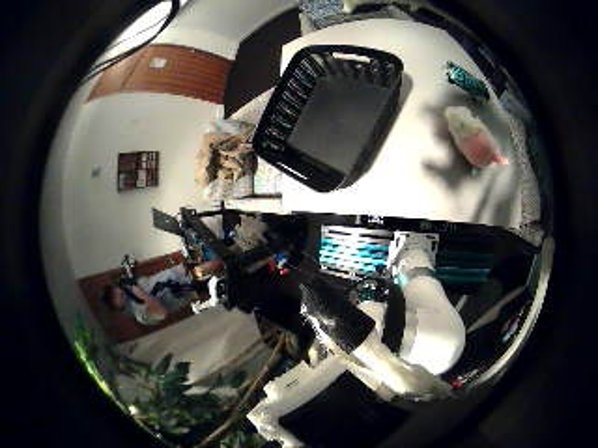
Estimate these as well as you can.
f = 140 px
So how far away from us is the black basket near <331, 116> in this picture? (in centimetres) Answer in JSON.
=> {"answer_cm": 34.9}
Say whether the spot at pixel <184, 144> is located less than 300 cm from the camera that shot this. Answer in JSON.
=> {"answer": true}
depth from camera for the spot at pixel <400, 111>
(in centimetres) Answer in JSON.
=> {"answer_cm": 24.2}
Is it the case that the spot at pixel <352, 189> lies farther from the camera than the spot at pixel <413, 277>? Answer in JSON.
=> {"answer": true}
What's the z-distance of the spot at pixel <256, 118> from the camera? (in centimetres) Answer in JSON.
=> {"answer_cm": 92.0}
Check whether the spot at pixel <178, 185> lies at a greater depth than the spot at pixel <251, 127>. Answer in JSON.
=> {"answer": true}
